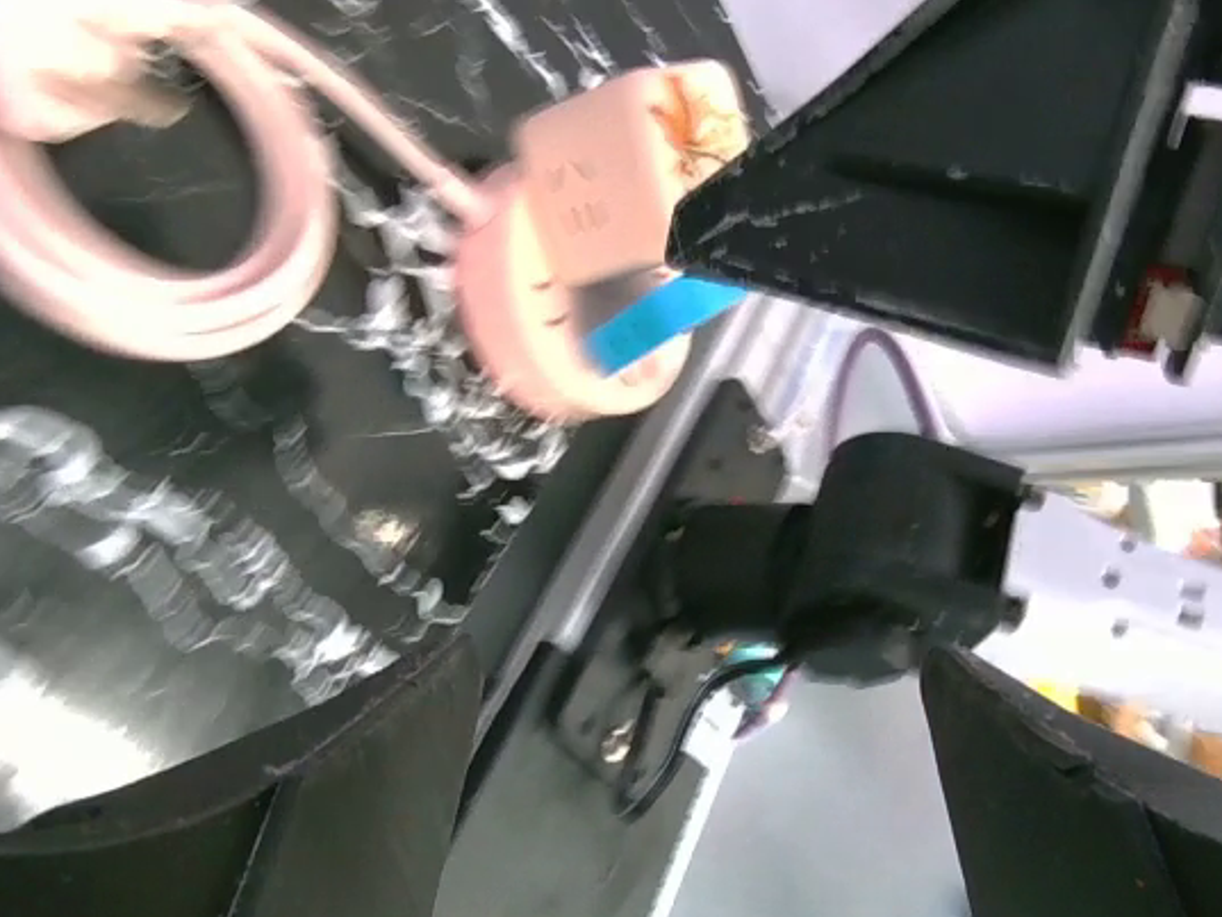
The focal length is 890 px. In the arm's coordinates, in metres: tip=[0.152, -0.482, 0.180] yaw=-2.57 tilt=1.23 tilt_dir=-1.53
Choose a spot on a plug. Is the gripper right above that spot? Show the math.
Plug: at (64, 58)
Where the gripper would land: (205, 641)
Error right in the image ≈ -0.054 m
Error up in the image ≈ 0.127 m
Image right, in the arm's axes = (cos(yaw), sin(yaw)) = (cos(-2.57), sin(-2.57)) = (-0.841, -0.541)
Image up, in the arm's axes = (-sin(yaw), cos(yaw)) = (0.541, -0.841)
Move = error right × image right + error up × image up = -0.054 × (-0.841, -0.541) + 0.127 × (0.541, -0.841) = (0.114, -0.078) m
Goal = tip + move = (0.152, -0.482) + (0.114, -0.078) = (0.266, -0.560) m
Distance to move = √(0.114² + (-0.078)²) = 0.138 m
Lined up (within 0.02 m)? 0.138 ≥ 0.02, so no
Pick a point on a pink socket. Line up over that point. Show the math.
Pink socket: at (515, 308)
Where the gripper would land: (205, 641)
Error right in the image ≈ 0.076 m
Error up in the image ≈ 0.111 m
Image right, in the arm's axes = (cos(yaw), sin(yaw)) = (cos(-2.57), sin(-2.57)) = (-0.841, -0.541)
Image up, in the arm's axes = (-sin(yaw), cos(yaw)) = (0.541, -0.841)
Move = error right × image right + error up × image up = 0.076 × (-0.841, -0.541) + 0.111 × (0.541, -0.841) = (-0.004, -0.134) m
Goal = tip + move = (0.152, -0.482) + (-0.004, -0.134) = (0.148, -0.616) m
Distance to move = √((-0.004)² + (-0.134)²) = 0.134 m
Lined up before moving (within 0.02 m)? 0.134 ≥ 0.02, so no
